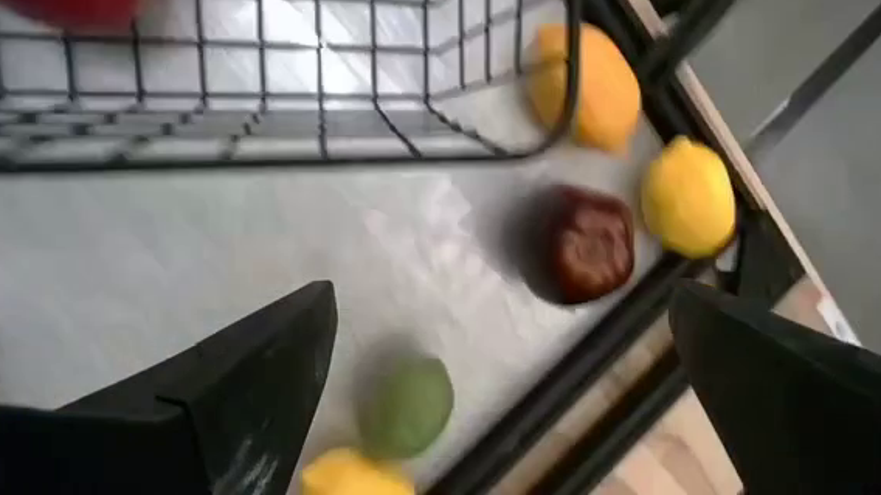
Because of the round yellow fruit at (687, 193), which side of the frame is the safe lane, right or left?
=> left
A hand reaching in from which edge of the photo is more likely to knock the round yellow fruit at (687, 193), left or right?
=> right
